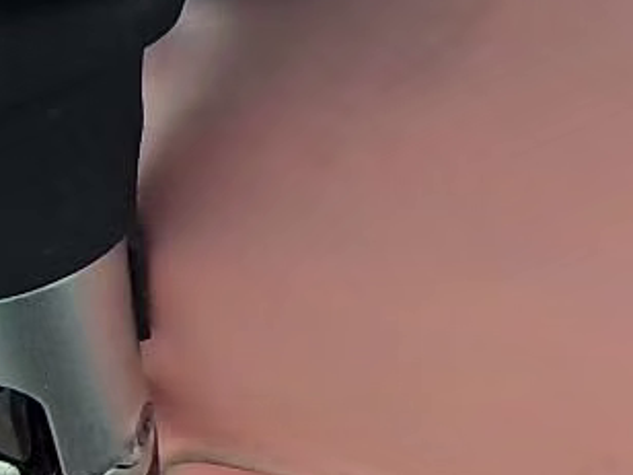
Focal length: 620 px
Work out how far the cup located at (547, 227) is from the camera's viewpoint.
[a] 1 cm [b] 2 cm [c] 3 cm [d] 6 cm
d
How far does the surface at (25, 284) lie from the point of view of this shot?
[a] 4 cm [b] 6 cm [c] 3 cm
b
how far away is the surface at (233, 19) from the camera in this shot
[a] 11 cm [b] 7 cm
b
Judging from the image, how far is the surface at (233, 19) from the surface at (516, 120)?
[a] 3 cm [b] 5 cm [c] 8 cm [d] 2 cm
a
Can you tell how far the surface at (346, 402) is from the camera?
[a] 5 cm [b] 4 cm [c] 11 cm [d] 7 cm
d
